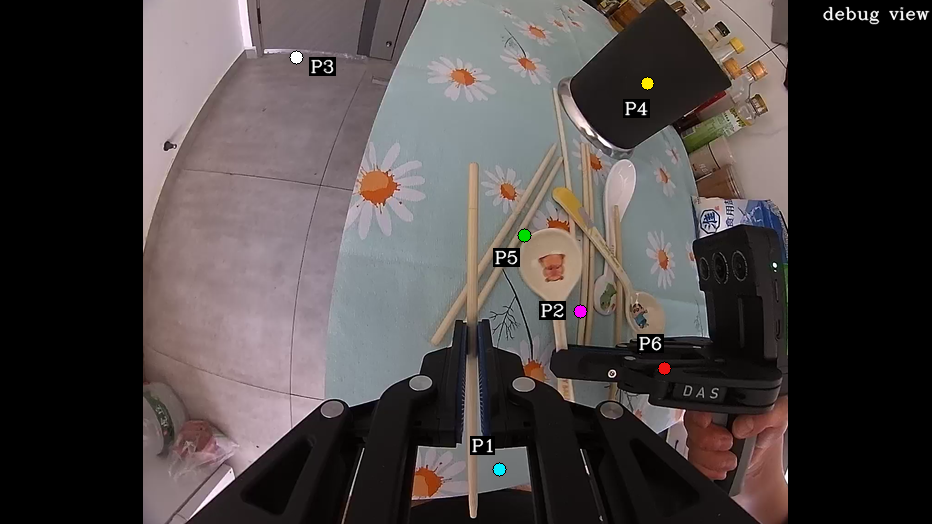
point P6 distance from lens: 112 millimetres
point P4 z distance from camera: 172 millimetres
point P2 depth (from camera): 196 millimetres
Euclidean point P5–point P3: 1676 millimetres
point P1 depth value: 149 millimetres
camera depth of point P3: 1031 millimetres
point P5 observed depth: 194 millimetres
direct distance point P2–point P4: 206 millimetres
